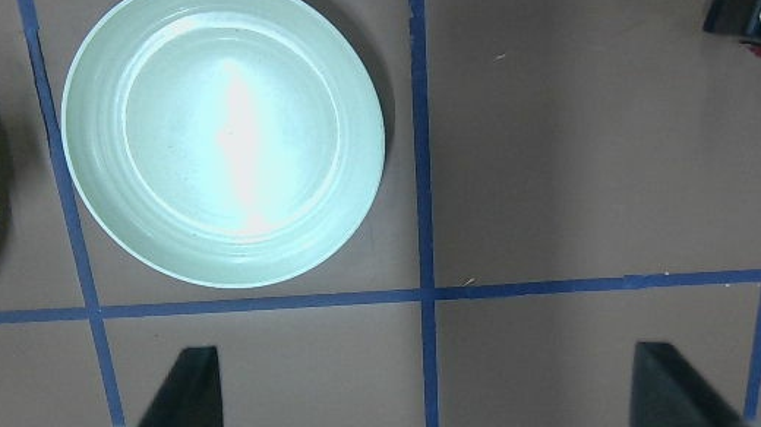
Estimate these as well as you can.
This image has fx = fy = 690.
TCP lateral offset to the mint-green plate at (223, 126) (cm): 11.5 to the left
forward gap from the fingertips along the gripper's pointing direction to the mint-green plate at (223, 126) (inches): 11.1
